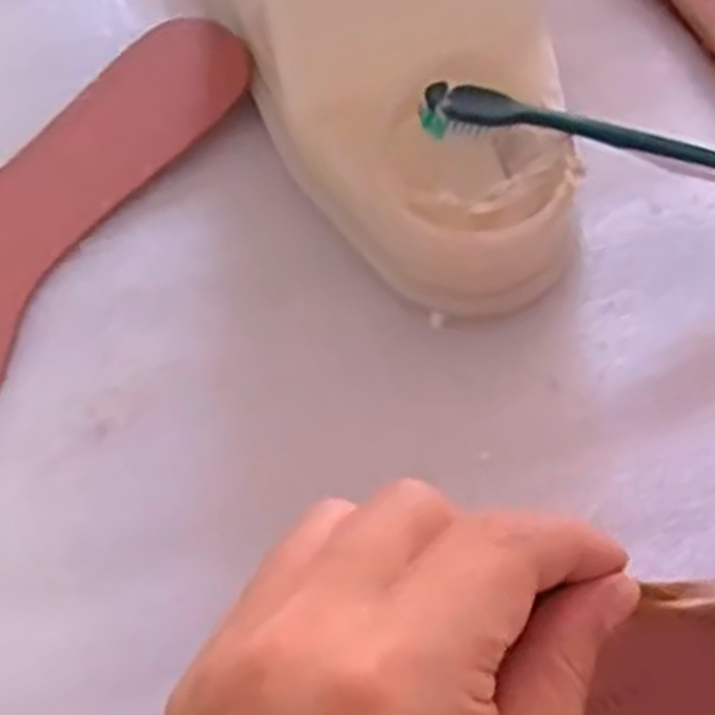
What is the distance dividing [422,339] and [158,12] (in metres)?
0.187

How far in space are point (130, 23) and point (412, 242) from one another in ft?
0.564

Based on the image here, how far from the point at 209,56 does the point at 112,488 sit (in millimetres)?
170

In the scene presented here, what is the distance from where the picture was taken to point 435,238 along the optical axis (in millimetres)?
353

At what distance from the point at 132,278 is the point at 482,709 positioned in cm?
23.7

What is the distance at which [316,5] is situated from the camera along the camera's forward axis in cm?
32.9

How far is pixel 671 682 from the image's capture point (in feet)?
0.928

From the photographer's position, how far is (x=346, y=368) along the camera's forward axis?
36.5 centimetres

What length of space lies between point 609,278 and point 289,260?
0.117m

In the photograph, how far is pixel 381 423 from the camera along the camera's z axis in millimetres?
358

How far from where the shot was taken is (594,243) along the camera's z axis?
1.271 ft

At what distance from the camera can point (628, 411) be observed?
0.355 metres

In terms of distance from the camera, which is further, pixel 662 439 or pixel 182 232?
pixel 182 232

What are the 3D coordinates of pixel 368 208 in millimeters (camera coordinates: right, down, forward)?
(5, -51, 366)

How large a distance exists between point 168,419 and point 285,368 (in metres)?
0.044

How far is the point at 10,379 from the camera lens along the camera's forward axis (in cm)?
37.9

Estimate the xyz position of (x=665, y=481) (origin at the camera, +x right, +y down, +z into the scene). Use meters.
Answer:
(0.105, 0.042, 0.343)

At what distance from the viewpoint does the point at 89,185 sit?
401 millimetres

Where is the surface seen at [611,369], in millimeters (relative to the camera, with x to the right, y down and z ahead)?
(90, 5, 363)

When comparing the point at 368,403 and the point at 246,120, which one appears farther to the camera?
the point at 246,120
